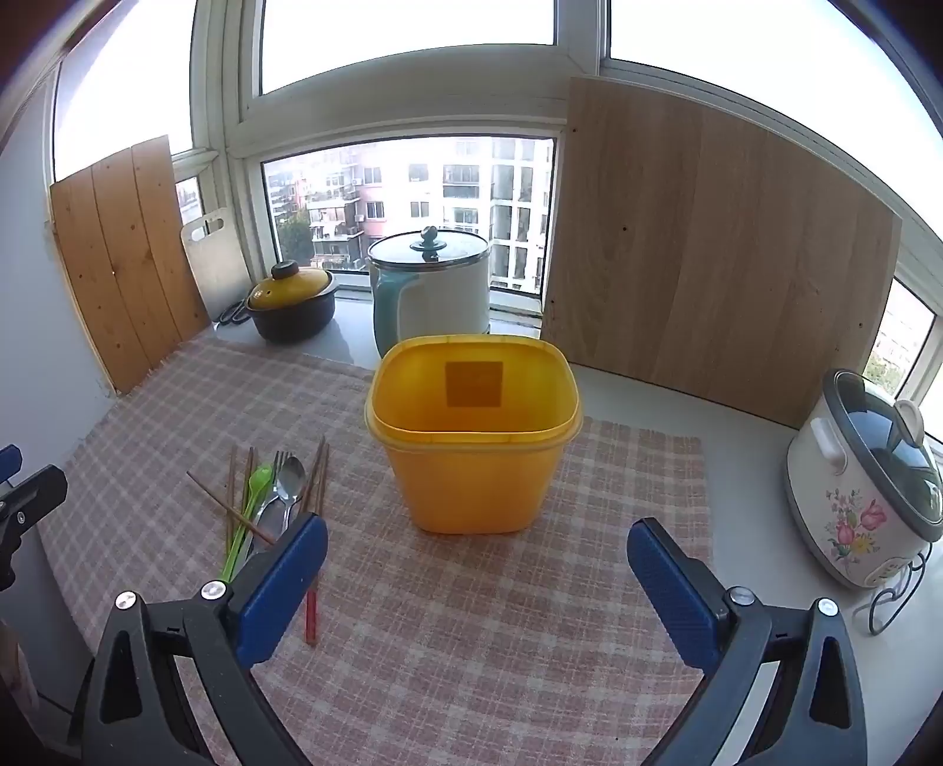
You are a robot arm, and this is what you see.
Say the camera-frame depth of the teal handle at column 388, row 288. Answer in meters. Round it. It's roughly 0.40 meters from the lens.
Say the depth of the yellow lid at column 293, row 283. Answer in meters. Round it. It's roughly 0.51 meters from the lens.
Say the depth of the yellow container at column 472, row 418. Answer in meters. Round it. It's roughly 0.35 meters from the lens.
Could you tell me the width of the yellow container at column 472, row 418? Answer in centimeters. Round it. Maybe 13 centimeters.
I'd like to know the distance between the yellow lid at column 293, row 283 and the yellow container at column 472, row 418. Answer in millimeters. That's roughly 403 millimeters.
